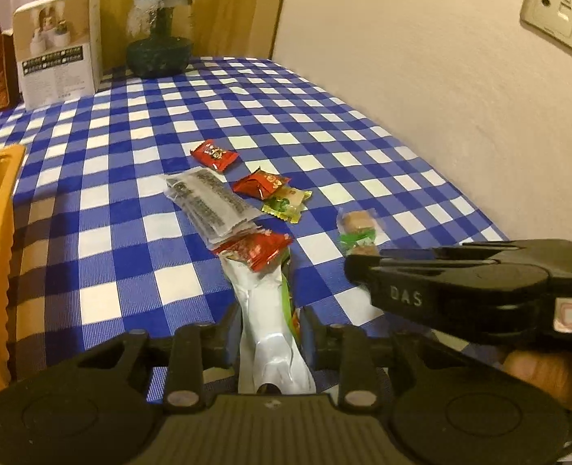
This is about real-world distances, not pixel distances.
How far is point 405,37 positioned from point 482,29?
0.420 ft

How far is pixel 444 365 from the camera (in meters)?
0.07

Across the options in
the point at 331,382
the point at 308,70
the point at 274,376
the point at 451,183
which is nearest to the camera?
the point at 274,376

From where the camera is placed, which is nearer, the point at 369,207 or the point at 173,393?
the point at 173,393

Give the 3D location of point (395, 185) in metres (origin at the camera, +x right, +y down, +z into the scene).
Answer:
(0.125, -0.053, 0.329)

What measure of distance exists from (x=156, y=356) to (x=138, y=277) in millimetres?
112

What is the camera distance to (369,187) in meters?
0.31

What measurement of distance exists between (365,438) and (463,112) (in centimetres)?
40.1

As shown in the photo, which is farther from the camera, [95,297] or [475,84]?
[475,84]

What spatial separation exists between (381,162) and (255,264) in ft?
0.84

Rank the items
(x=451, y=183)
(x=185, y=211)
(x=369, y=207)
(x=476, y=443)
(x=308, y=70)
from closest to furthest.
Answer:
(x=476, y=443) → (x=185, y=211) → (x=369, y=207) → (x=451, y=183) → (x=308, y=70)

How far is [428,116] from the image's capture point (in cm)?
37.3

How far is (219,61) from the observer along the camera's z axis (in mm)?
574

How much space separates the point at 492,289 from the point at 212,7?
681 mm

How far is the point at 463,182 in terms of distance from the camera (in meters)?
0.35

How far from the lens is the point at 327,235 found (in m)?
0.25

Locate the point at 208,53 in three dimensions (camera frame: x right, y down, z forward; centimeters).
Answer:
(-16.6, -40.0, 57.5)

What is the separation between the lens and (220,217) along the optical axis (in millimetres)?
211

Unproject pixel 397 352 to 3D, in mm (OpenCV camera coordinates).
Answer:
(35, 36, 84)

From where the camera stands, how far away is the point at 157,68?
1.444ft

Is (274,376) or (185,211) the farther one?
(185,211)

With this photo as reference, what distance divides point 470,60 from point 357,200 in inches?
9.85

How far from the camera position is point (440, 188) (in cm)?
34.9
